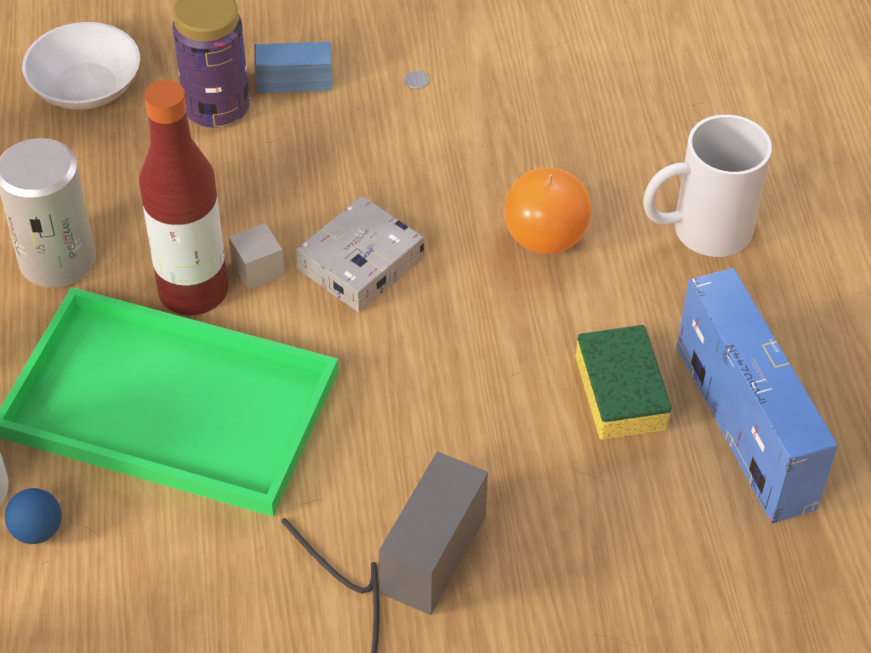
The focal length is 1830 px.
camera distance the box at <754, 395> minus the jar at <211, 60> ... -0.22 m
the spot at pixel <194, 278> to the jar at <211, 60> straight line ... 0.22 m
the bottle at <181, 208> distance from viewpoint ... 1.45 m
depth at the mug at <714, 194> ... 1.54 m
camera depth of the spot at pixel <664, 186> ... 1.65 m
